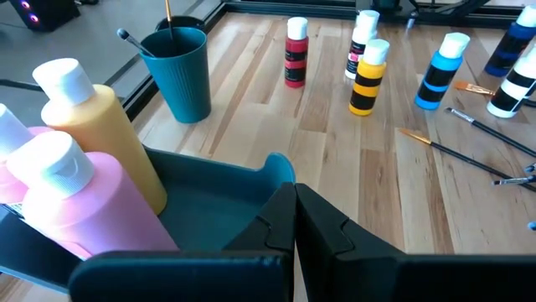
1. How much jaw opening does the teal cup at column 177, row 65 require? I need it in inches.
My estimate is 2.5 in.
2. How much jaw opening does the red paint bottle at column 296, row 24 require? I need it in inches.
My estimate is 1.2 in.
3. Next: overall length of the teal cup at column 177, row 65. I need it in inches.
4.0 in or so.
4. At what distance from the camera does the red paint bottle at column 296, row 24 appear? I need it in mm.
Approximately 368 mm.
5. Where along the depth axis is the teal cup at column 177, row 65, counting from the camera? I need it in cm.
Somewhere near 30.7 cm.
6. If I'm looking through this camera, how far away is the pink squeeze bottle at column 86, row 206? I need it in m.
It's 0.135 m away.
